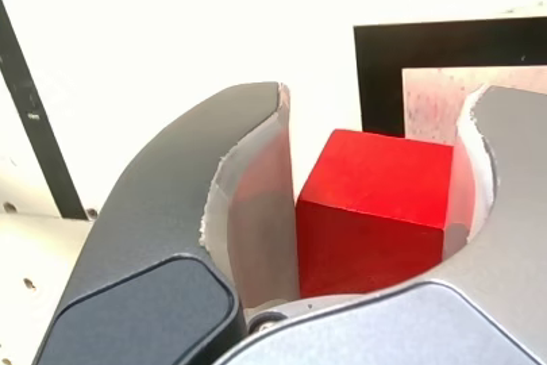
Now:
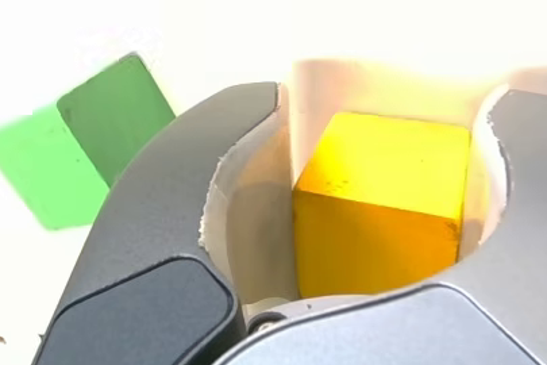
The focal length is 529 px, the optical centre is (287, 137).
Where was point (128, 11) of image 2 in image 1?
out of view
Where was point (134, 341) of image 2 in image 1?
on the gripper
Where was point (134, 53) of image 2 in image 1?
out of view
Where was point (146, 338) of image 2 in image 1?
on the gripper
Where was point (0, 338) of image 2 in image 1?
out of view
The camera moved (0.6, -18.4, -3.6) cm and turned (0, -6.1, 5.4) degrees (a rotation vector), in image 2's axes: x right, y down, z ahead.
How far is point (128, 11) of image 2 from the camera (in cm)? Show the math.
Same point in image 1: out of view, so can't triangulate
Depth by eye ~ 16.9 cm
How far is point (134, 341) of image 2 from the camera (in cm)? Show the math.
Same point in image 1: it moves with the camera, so can't triangulate
Depth by eye ~ 6.4 cm
